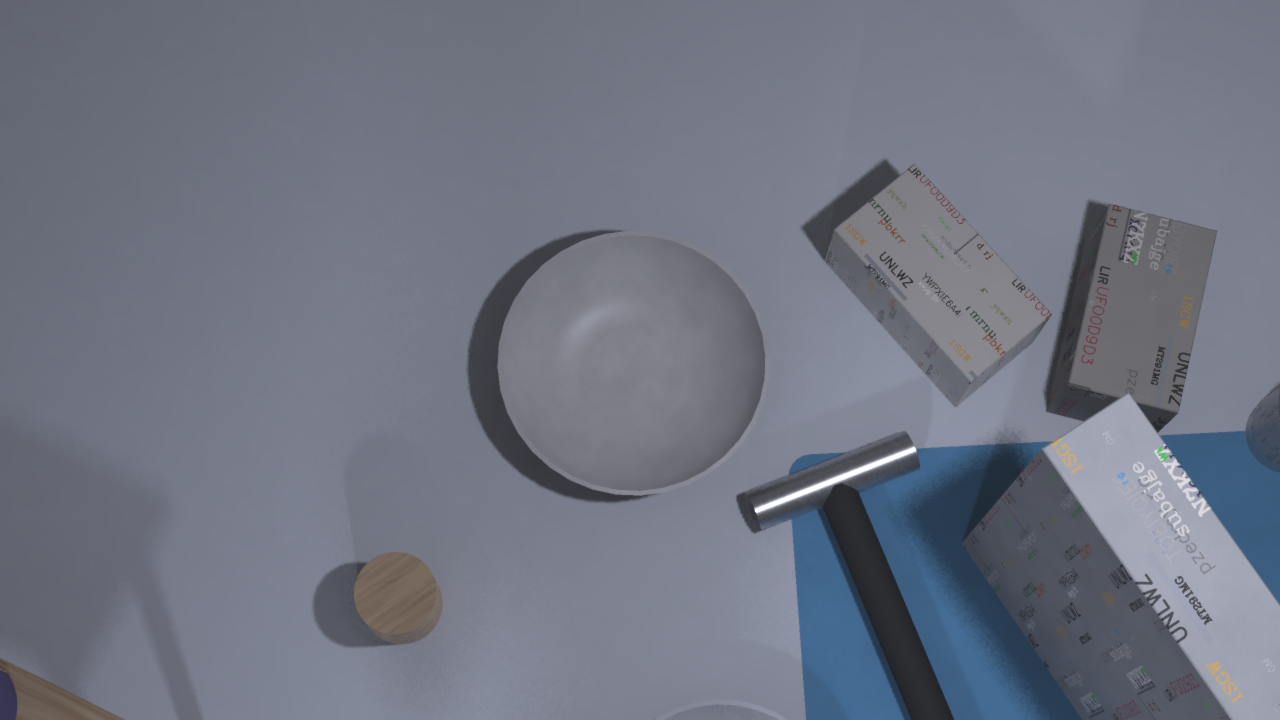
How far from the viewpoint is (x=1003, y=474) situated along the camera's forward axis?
1.517 m

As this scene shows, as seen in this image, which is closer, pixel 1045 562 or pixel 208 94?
pixel 1045 562

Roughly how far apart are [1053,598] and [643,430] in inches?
11.66

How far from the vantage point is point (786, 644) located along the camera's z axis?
1.490 meters

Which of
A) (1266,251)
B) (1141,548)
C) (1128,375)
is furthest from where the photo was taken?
(1266,251)

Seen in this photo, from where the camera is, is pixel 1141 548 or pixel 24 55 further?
pixel 24 55

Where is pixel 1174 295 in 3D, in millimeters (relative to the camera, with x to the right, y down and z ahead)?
(334, -40, 1466)

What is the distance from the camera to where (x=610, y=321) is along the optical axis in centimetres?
153.5

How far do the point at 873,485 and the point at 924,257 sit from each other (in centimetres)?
14.9

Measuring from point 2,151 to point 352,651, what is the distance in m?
0.412

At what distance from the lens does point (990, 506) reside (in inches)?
59.51

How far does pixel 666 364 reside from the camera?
5.016 feet

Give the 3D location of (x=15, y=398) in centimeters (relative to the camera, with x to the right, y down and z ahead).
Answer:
(-40.6, 2.5, 152.5)

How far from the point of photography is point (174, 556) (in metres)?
1.501

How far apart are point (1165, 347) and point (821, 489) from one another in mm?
232

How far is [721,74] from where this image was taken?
5.190 ft

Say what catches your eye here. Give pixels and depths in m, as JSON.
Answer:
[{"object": "bowl", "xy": [633, 363], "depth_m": 1.529}, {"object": "cylinder", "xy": [398, 597], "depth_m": 1.445}]

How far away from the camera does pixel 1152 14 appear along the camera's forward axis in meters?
1.594
